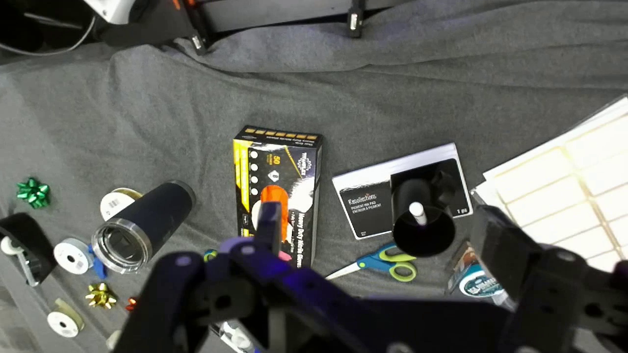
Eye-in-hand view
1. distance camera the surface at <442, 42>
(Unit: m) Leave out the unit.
0.49
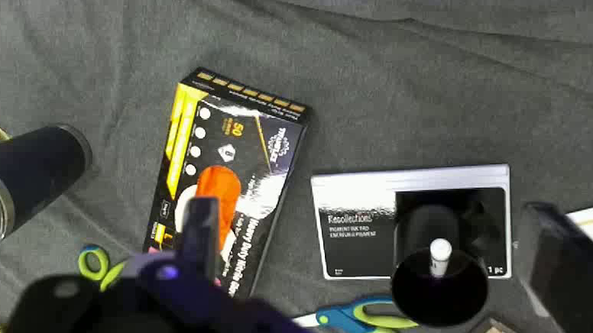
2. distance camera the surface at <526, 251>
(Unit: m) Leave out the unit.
0.16
